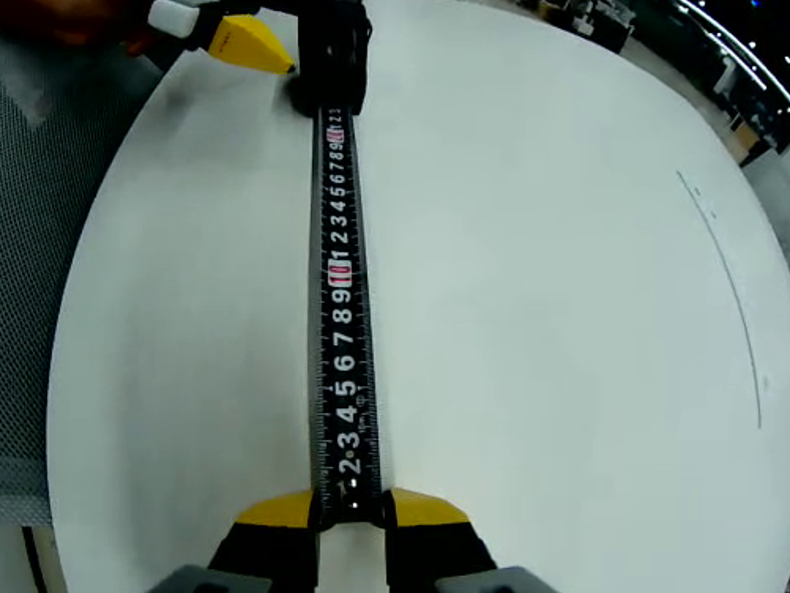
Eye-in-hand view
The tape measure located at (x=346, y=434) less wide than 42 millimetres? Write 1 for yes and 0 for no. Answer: 1
